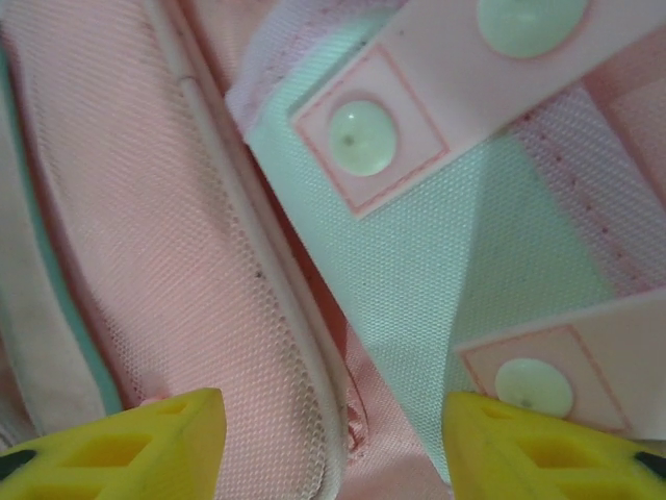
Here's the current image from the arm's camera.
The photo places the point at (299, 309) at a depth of 4 in.
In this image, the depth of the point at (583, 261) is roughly 3 in.
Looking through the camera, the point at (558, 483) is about 2 in away.
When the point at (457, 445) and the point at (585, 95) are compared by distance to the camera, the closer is the point at (585, 95).
